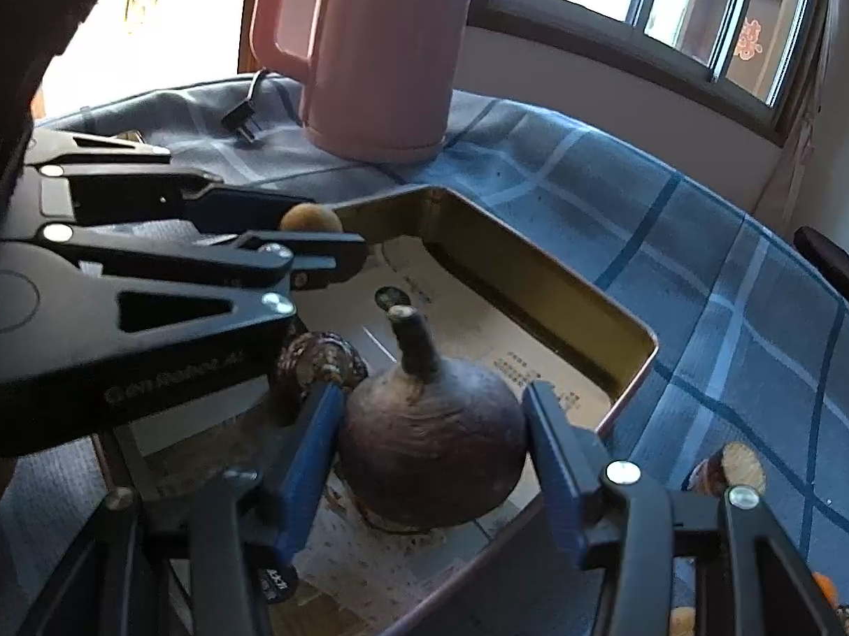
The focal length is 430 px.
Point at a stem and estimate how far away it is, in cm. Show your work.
Location: (419, 353)
Opposite edges: (405, 305), (426, 381)
Size in pixels = sqrt((426 - 405)^2 + (381 - 305)^2) = 79 px
Real size: about 1.9 cm
Distance from the camera = focal length * real size / size in pixels = 430 * 1.9 / 79 = 10.3 cm
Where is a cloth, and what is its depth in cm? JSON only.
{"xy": [765, 357], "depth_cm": 23.9}
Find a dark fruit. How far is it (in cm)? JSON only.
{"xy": [431, 445], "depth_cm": 9.1}
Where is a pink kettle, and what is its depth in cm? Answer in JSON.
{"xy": [377, 70], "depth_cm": 31.6}
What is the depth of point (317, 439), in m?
0.09
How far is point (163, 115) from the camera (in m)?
0.32
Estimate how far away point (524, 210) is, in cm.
33.1
